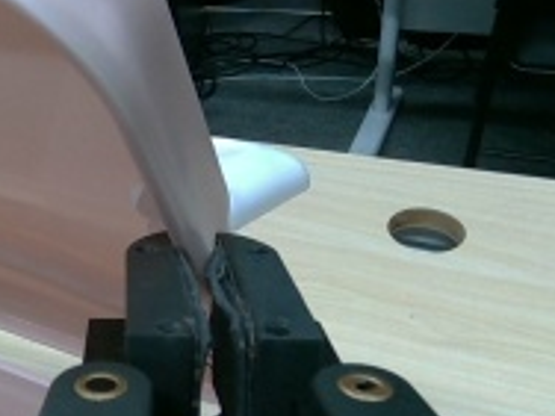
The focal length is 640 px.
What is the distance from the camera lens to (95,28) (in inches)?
3.05

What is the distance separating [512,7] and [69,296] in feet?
3.886

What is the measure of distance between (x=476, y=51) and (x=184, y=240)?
6.548 feet

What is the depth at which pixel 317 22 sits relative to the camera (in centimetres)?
221.3

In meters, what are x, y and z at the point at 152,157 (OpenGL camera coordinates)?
(-0.017, 0.007, -0.087)

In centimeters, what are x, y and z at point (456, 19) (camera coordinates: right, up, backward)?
(39.6, 43.4, -162.3)

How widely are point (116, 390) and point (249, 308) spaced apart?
23 millimetres

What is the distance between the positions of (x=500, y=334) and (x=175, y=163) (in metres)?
0.339

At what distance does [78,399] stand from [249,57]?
7.067 ft

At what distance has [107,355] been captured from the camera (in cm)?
8.1

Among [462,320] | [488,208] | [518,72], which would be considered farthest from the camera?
[518,72]

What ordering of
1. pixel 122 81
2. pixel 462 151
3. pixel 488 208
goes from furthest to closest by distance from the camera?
pixel 462 151
pixel 488 208
pixel 122 81

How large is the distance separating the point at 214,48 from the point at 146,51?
220.2 centimetres

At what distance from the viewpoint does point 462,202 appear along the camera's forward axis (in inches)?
19.43

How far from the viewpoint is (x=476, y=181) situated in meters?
0.514

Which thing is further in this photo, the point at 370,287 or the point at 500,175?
the point at 500,175

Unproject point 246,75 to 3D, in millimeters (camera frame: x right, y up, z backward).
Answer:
(-107, 417, -2069)

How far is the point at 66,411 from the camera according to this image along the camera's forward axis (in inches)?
2.38

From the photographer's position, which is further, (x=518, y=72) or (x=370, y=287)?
(x=518, y=72)

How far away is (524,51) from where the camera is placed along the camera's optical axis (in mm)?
1211

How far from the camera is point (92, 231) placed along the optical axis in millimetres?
166

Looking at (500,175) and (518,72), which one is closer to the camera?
(500,175)

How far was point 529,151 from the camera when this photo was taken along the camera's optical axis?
5.572 ft
